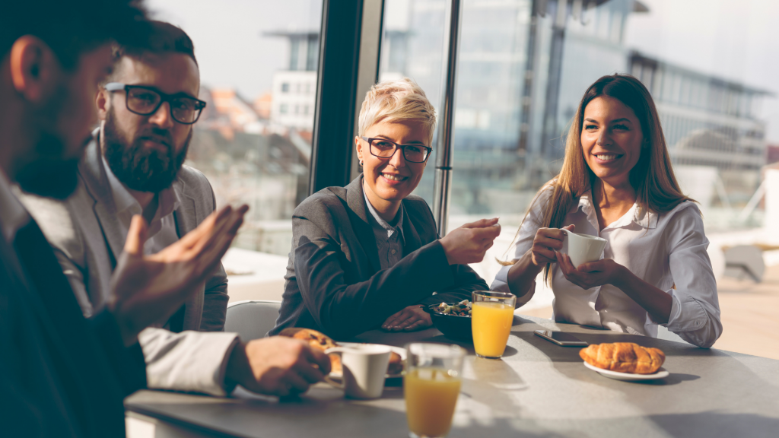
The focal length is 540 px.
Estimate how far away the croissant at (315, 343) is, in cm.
104.6
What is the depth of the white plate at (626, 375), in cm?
106.8
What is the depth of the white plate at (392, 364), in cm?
106.9
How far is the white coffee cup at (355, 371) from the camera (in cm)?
87.9
